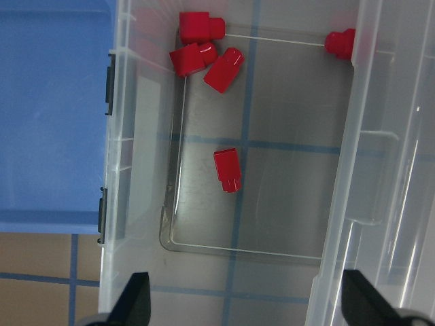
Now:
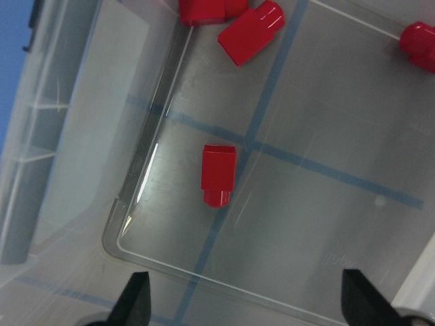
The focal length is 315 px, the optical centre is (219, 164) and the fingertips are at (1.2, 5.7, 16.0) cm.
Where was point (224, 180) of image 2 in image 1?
[233, 170]
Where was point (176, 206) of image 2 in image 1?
[206, 201]
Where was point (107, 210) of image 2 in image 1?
[158, 214]
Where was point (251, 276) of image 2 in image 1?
[273, 240]
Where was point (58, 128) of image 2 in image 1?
[130, 151]
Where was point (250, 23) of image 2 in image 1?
[221, 65]
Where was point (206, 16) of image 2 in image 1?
[193, 68]
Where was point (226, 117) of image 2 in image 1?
[224, 129]
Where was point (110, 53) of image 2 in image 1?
[145, 106]
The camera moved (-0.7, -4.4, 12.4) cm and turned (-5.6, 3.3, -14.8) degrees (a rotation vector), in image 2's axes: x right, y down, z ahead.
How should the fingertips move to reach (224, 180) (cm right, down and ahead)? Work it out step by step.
Match in image 1: (233, 170)
Lens distortion: small
Without the rotation = (233, 170) rotated by (5.6, -3.3, 14.8) degrees = (217, 141)
Parallax in y = 141 − 180 = -39 px
Pixels from centre = 141 − 164 = -23 px
Depth = (focal length × move down − pixels from centre × move ahead) ÷ parallax = (315 × (-4.4) − (-23) × 12.4) ÷ (-39) = (-1386 − (-285.2)) ÷ (-39) = -1100.8 ÷ (-39) = 28.2 cm
Right of the camera = (x − centre x) × depth ÷ focal length = (224 − 219) × 28.2 ÷ 315 = 0.4 cm
Down from the camera = (y − centre y) × depth ÷ focal length = (180 − 164) × 28.2 ÷ 315 = 1.4 cm
From the fingertips = (right, down, depth) − fingertips = (0.4, 1.4, 28.2) − (1.2, 5.7, 16.0) = (-0.8, -4.3, 12.2) cm
Would the fingertips close on that exact spot? no
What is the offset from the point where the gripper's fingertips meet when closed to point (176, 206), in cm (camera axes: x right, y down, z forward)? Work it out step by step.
Match in image 1: (206, 201)
Lens distortion: small
Without the rotation = (206, 201) rotated by (5.6, -3.3, 14.8) degrees = (183, 164)
Parallax in y = 164 − 206 = -42 px
Pixels from centre = 164 − 164 = 0 px
Depth = (focal length × move down − pixels from centre × move ahead) ÷ parallax = (315 × (-4.4) − 0 × 12.4) ÷ (-42) = (-1386 − 0) ÷ (-42) = -1386 ÷ (-42) = 33.0 cm
Right of the camera = (x − centre x) × depth ÷ focal length = (176 − 219) × 33.0 ÷ 315 = -4.5 cm
Down from the camera = (y − centre y) × depth ÷ focal length = (206 − 164) × 33.0 ÷ 315 = 4.4 cm
From the fingertips = (right, down, depth) − fingertips = (-4.5, 4.4, 33.0) − (1.2, 5.7, 16.0) = (-5.7, -1.3, 17.0) cm
Would the fingertips close on that exact spot? no
